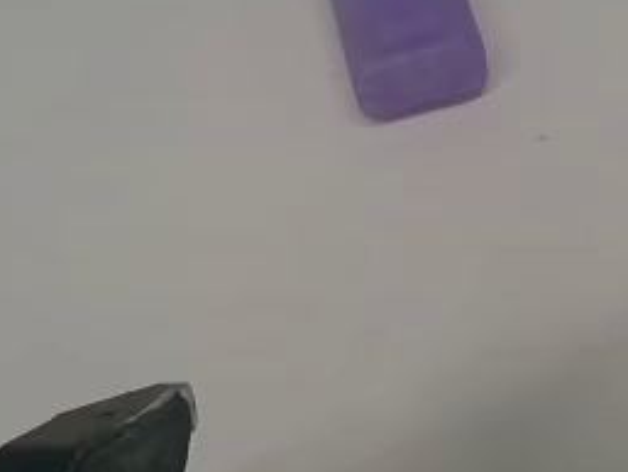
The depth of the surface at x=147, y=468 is 9.0 centimeters.
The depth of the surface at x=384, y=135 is 19.5 centimeters.
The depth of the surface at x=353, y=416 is 15.6 centimeters.
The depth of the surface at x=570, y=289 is 16.3 centimeters.
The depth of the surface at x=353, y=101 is 20.1 centimeters.
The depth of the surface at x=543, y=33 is 19.8 centimeters.
